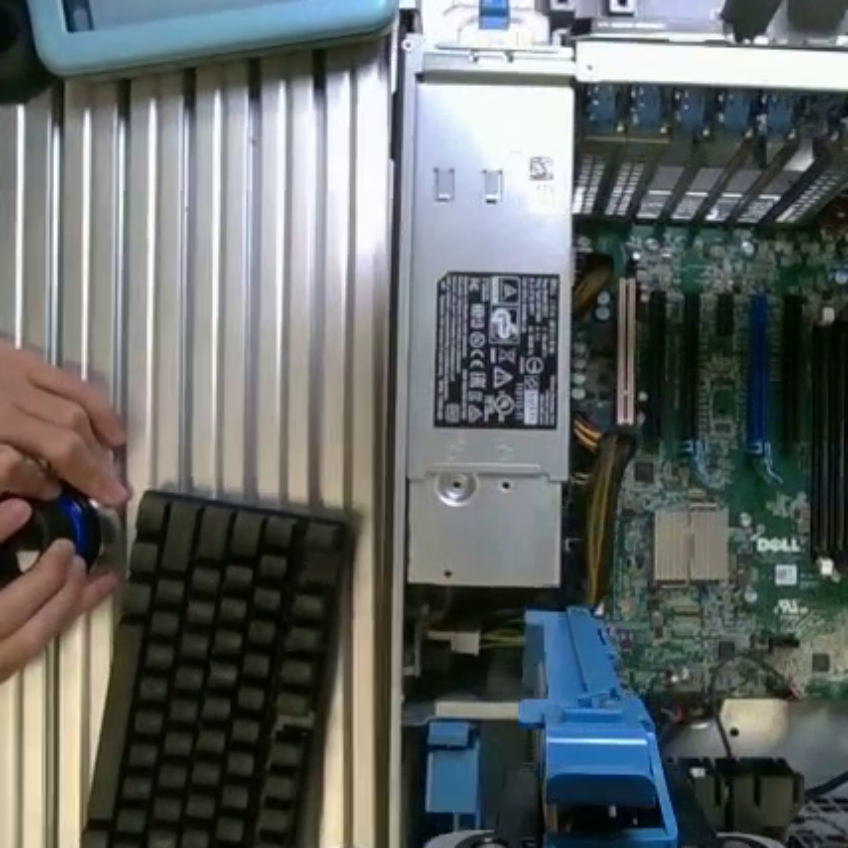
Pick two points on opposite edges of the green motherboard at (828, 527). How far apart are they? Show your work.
Actual span ≈ 28.6 cm
Edge pixels: (828, 229), (828, 696)
Span in the image = 696 - 229 = 467 px
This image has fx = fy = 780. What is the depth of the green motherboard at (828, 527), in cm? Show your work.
Distance = focal length · actual span / span in the image = 780 · 28.6 / 467 = 47.8 cm
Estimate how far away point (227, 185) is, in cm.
48.5
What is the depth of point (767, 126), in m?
0.356
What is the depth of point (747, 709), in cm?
47.8
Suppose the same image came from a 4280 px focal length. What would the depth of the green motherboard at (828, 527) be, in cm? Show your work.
Distance = focal length · actual span / span in the image = 4280 · 28.6 / 467 = 262.1 cm
